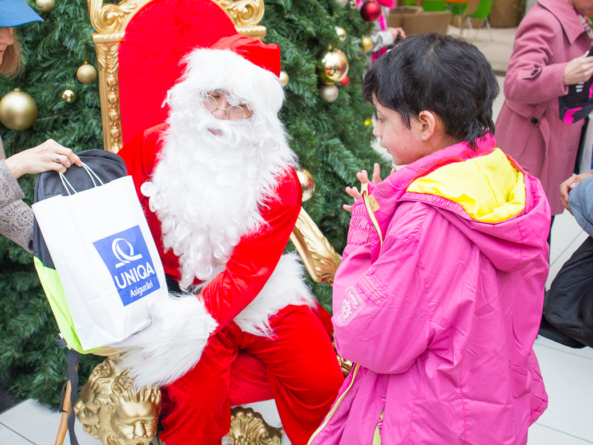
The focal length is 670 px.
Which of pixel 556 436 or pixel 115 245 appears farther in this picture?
pixel 556 436

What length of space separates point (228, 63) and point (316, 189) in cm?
111

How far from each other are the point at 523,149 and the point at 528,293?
1.99 meters

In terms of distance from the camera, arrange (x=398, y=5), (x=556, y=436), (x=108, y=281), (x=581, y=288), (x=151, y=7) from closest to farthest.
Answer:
1. (x=108, y=281)
2. (x=581, y=288)
3. (x=151, y=7)
4. (x=556, y=436)
5. (x=398, y=5)

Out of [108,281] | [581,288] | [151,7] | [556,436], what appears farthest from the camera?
[556,436]

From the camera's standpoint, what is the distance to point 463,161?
54.6 inches

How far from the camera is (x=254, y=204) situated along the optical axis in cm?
203

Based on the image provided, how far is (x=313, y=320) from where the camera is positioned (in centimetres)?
219

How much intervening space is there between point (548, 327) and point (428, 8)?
13.5 metres

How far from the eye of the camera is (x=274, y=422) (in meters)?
2.81

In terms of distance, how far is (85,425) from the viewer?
6.71 feet

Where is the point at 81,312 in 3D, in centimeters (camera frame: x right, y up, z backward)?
(-53, -22, -159)

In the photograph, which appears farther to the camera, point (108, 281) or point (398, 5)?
point (398, 5)

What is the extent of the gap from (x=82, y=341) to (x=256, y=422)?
2.74ft

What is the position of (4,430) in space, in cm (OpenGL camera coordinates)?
(-122, -87, -266)

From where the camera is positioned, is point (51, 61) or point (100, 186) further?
point (51, 61)

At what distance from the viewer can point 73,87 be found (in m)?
2.58

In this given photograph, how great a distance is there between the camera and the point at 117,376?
1992mm

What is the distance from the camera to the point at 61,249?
1532mm

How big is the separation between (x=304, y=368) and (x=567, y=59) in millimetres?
1959

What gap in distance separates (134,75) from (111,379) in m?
1.10

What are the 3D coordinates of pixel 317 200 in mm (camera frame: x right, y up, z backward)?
(84, 96, -2961)

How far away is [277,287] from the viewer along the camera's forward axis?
2.13 m
